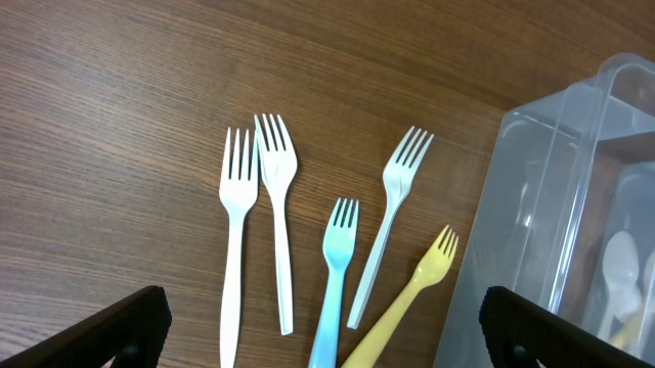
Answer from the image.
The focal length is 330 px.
the spot at pixel (171, 208) or the spot at pixel (520, 349) nearer to camera
The spot at pixel (520, 349)
If I'm looking through this camera, how far away is the spot at pixel (551, 179)? A rough figure will do.
23 cm
how far away is the spot at pixel (171, 208) from the spot at pixel (279, 212)
A rough figure will do.
8 cm
how far the spot at pixel (586, 75) from the spot at pixel (520, 349)
A rough figure will do.
36 cm
Answer this for the image: the spot at pixel (385, 105) closer to the camera than the spot at pixel (586, 75)?
Yes
The spot at pixel (279, 212) and the spot at pixel (619, 158): which of them is farther from the lens?
The spot at pixel (619, 158)
